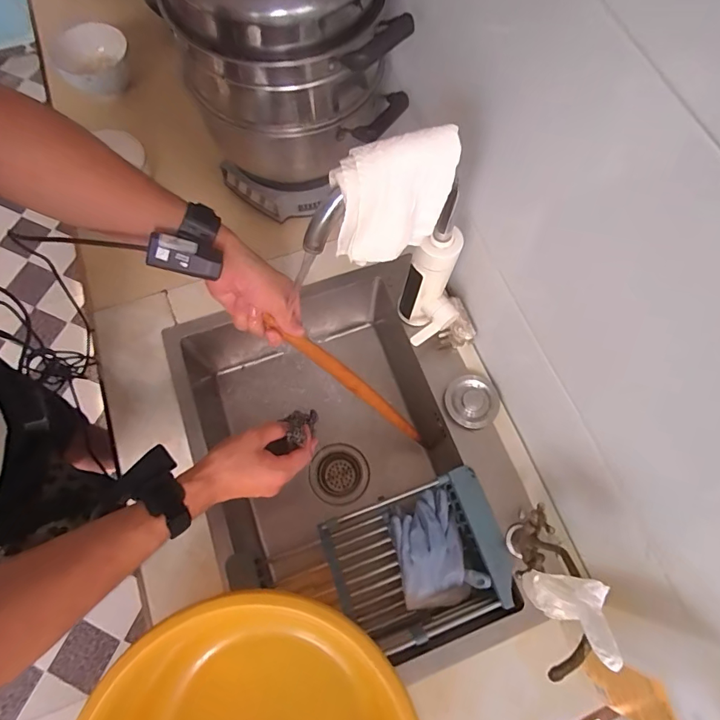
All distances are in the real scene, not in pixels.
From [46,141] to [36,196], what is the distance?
0.05 m

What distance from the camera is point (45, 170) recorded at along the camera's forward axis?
15.32 inches

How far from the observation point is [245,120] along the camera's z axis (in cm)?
59.4

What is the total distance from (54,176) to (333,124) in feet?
1.17

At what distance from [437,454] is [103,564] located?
0.55 meters

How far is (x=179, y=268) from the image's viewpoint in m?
0.44

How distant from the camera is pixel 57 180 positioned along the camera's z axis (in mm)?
397

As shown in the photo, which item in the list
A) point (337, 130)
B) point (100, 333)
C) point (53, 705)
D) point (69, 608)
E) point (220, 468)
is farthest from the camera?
point (53, 705)

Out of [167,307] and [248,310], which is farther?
[167,307]

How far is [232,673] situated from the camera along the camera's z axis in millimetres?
608

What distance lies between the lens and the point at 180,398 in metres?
0.68

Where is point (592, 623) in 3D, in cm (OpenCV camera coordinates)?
(20.6, 23.3, 39.4)

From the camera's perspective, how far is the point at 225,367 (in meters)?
0.86

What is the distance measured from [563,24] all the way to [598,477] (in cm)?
51.2

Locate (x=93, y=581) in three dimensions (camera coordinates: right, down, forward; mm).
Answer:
(-232, 192, 386)

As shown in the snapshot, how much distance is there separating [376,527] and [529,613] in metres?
0.24

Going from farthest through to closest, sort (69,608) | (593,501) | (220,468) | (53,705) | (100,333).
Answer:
(53,705), (100,333), (593,501), (220,468), (69,608)

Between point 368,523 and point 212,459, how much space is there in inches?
12.53

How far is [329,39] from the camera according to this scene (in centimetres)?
52.6

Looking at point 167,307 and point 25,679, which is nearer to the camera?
point 167,307

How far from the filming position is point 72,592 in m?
0.37

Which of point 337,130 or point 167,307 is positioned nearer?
point 337,130

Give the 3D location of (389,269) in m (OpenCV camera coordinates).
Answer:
(0.053, -0.161, 0.791)
